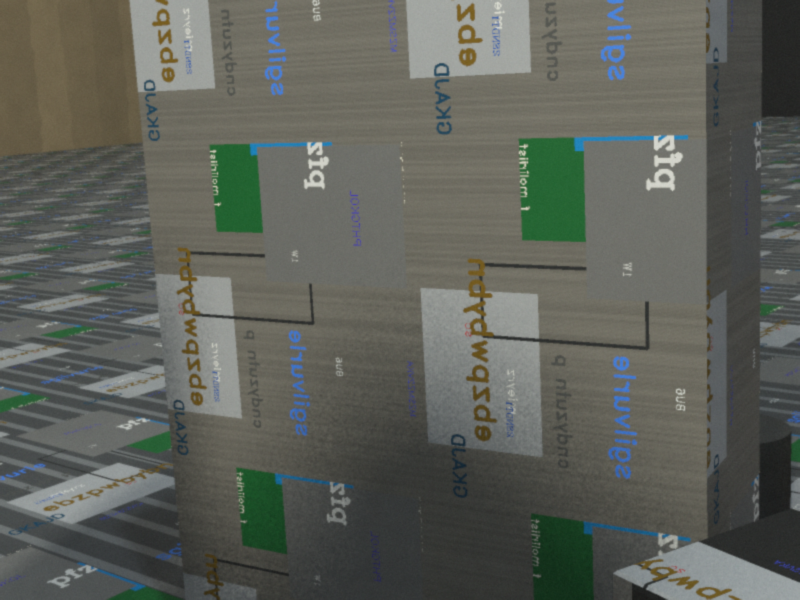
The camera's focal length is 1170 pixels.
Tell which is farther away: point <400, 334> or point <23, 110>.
point <23, 110>
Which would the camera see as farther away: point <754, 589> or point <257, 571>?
point <257, 571>
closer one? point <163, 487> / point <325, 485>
point <325, 485>
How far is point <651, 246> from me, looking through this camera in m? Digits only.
0.310
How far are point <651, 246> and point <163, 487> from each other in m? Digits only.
0.358
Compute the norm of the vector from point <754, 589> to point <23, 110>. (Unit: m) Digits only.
3.923
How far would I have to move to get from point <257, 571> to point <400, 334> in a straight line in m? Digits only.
0.108
